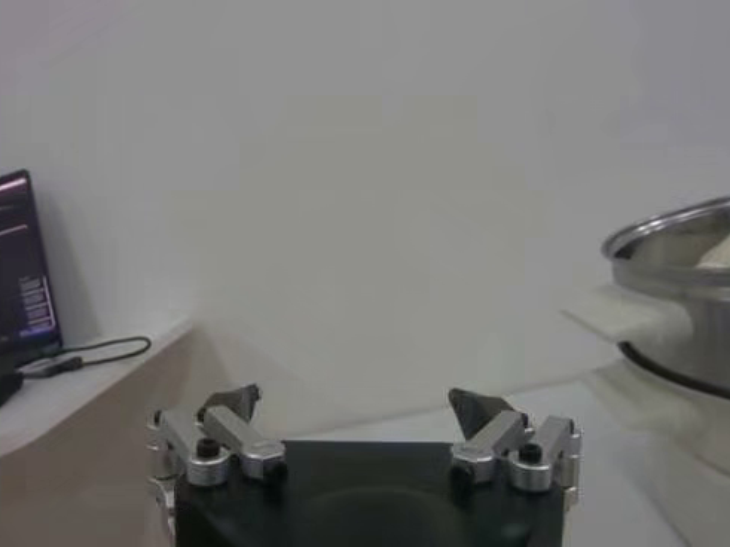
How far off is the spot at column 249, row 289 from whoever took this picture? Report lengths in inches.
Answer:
26.2
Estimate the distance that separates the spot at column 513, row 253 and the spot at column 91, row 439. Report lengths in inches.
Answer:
26.4
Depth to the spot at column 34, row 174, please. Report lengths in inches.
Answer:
26.4
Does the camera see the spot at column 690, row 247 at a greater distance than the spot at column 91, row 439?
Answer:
No.
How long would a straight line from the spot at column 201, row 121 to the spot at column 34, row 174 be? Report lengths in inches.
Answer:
10.4
